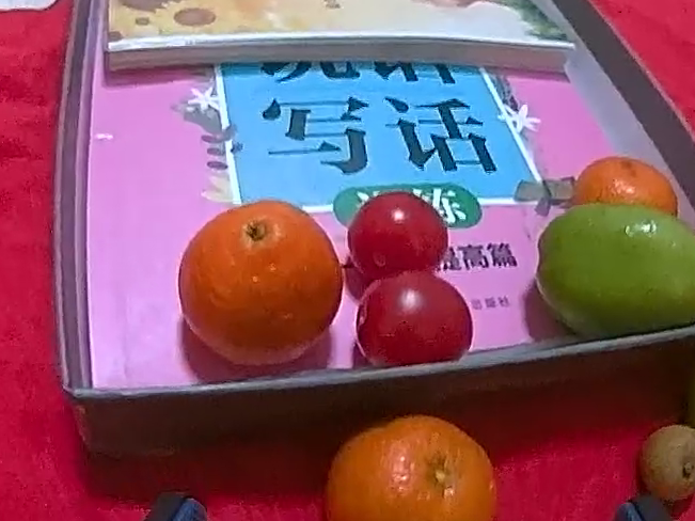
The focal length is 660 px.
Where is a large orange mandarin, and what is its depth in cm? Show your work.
Pixel: (259, 275)
Endpoints: (202, 340), (318, 225)
Size in the image = √((318 − 202)² + (340 − 225)²) = 163 px
Physical size ≈ 3.8 cm
Depth = focal length × physical size / size in the image = 660 × 3.8 / 163 = 15.4 cm
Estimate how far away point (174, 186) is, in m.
0.192
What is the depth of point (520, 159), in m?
0.244
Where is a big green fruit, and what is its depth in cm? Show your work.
Pixel: (616, 270)
Endpoints: (626, 205), (626, 333)
Size in the image = 333 − 205 = 128 px
Physical size ≈ 3.7 cm
Depth = focal length × physical size / size in the image = 660 × 3.7 / 128 = 19.1 cm
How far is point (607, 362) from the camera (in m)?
0.181
